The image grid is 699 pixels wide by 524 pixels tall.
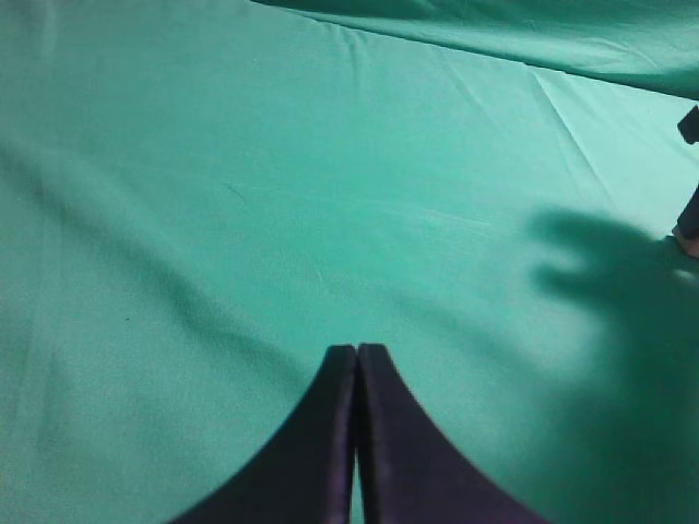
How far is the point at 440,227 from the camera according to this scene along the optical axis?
14.64 inches

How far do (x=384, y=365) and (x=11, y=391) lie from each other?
0.212 m

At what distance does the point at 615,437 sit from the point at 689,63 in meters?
0.507

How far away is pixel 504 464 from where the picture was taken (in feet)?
0.823

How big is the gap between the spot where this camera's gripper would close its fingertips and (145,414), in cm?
16.0

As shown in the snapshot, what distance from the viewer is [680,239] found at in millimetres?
392

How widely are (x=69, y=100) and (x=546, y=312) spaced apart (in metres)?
0.373

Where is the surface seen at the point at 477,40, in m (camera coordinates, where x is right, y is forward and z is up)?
(0.142, 0.599, 0.225)

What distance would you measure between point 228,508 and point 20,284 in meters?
0.272

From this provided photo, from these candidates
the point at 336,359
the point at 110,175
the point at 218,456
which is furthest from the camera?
the point at 110,175

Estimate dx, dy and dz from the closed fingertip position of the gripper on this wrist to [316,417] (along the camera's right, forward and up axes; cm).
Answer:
(-0.8, -3.5, 0.4)

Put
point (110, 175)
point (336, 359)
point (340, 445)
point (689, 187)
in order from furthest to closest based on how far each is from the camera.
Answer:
point (689, 187) > point (110, 175) > point (336, 359) > point (340, 445)

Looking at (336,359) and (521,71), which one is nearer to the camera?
(336,359)

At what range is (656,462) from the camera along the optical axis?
262 mm

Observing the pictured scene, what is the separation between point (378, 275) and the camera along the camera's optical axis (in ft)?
1.075

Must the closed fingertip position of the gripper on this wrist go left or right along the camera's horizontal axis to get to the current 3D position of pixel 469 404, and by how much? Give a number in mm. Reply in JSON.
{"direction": "right", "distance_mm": 58}

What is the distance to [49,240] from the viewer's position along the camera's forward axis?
0.308 meters

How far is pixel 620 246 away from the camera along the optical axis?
0.387 metres

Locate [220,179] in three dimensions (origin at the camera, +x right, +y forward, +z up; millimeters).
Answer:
(-90, 375, 45)

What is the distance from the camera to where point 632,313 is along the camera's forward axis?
33.8cm

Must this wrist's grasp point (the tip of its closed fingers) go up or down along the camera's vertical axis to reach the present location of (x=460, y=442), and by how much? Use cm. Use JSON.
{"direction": "down", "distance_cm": 5.2}

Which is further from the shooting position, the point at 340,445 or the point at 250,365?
the point at 250,365

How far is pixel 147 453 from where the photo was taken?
0.230 m

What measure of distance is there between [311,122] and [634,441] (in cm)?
31.8

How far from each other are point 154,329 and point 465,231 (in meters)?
0.211

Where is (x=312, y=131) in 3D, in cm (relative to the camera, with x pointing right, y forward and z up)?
(-3.0, 43.8, 9.2)
